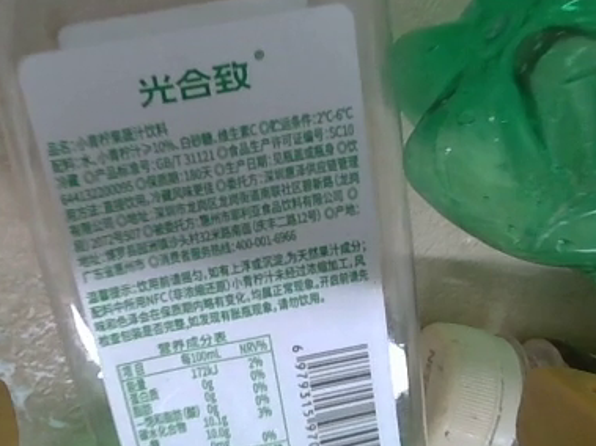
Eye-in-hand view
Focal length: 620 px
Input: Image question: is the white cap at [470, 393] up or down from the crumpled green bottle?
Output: down
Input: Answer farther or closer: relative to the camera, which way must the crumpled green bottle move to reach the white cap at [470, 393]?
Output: farther
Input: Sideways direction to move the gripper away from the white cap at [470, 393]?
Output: left
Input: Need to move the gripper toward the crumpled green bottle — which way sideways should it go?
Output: right
